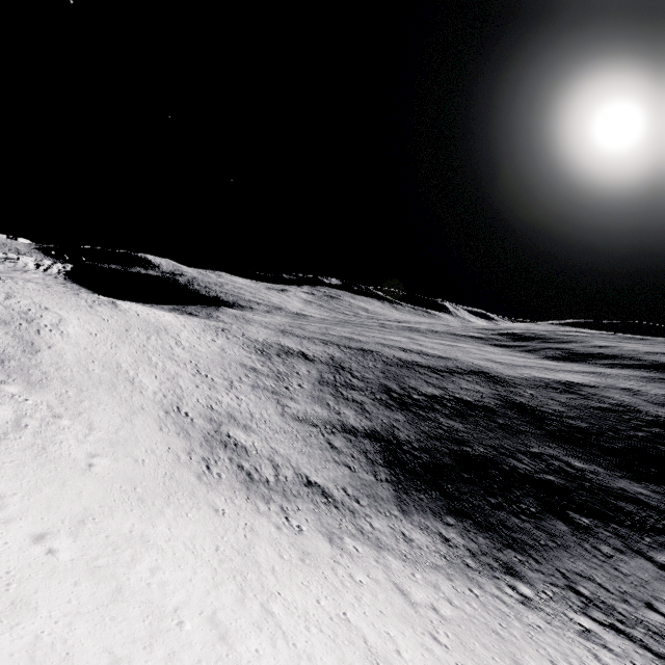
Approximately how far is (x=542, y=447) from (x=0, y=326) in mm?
63476

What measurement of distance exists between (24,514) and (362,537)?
2201 cm

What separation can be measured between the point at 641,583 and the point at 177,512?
113 ft

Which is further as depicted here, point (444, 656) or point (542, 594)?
point (542, 594)

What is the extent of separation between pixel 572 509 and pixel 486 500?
8229 mm

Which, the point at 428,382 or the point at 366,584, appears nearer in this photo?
the point at 366,584

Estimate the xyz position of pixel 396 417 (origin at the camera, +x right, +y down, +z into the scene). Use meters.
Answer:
(9.68, 12.82, 50.34)

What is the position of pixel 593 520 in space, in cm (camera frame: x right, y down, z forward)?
(2530, 1816, 3219)

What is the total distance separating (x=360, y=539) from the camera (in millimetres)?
26719

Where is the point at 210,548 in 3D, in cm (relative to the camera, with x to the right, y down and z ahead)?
(-709, 1251, 1930)

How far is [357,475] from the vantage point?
35.6m

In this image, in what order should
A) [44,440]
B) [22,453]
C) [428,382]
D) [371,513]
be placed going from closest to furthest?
1. [22,453]
2. [44,440]
3. [371,513]
4. [428,382]

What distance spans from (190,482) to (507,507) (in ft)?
99.5

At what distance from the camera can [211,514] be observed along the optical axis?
74.4 ft

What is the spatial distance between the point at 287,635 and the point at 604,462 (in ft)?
151

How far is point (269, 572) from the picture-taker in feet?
62.9

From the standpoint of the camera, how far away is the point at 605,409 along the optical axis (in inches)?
2288

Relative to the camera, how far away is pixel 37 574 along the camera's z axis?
12391mm

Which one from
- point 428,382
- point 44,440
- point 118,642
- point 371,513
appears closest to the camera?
point 118,642

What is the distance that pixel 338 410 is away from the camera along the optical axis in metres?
48.5

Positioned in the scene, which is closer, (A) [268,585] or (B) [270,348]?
(A) [268,585]

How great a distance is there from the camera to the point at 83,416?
26.1 m

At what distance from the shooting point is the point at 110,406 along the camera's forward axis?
29.1 meters
